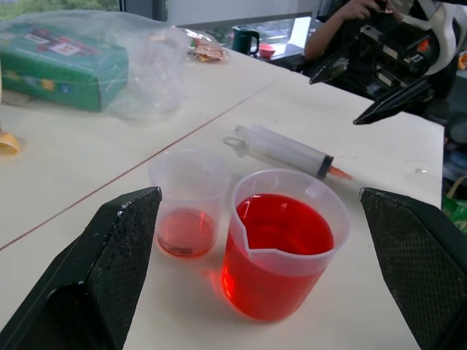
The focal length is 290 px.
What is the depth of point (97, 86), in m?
0.421
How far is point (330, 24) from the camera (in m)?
1.036
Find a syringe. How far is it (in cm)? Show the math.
Position in the image: (286, 149)
Edges: (235, 129), (351, 178)
Apparent size = √((351 − 235)² + (178 − 129)²) = 126 px
True size ≈ 19.4 cm
Depth = focal length × true size / apparent size = 290 × 19.4 / 126 = 44.7 cm
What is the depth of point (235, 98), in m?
0.566
